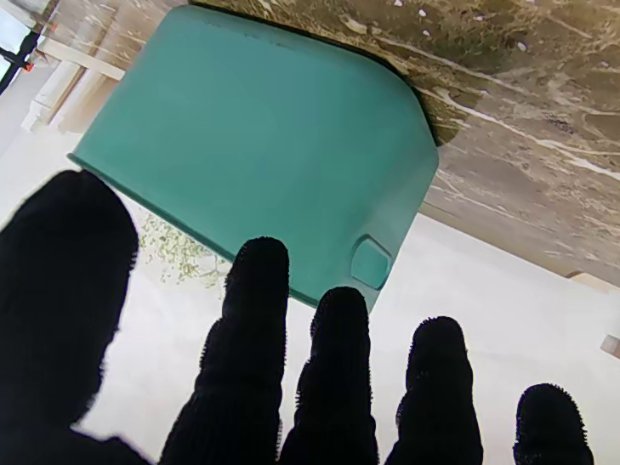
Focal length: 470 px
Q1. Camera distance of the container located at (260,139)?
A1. 28.2cm.

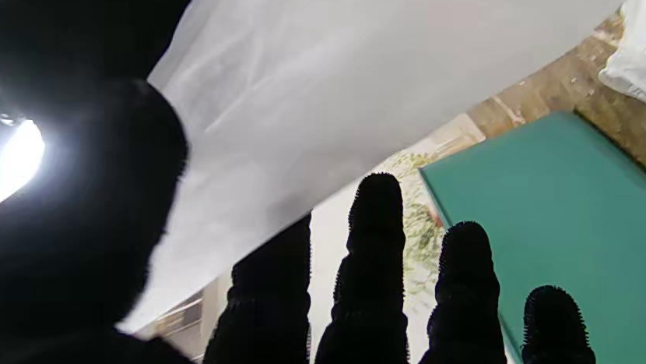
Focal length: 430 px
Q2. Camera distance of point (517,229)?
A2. 30.8cm.

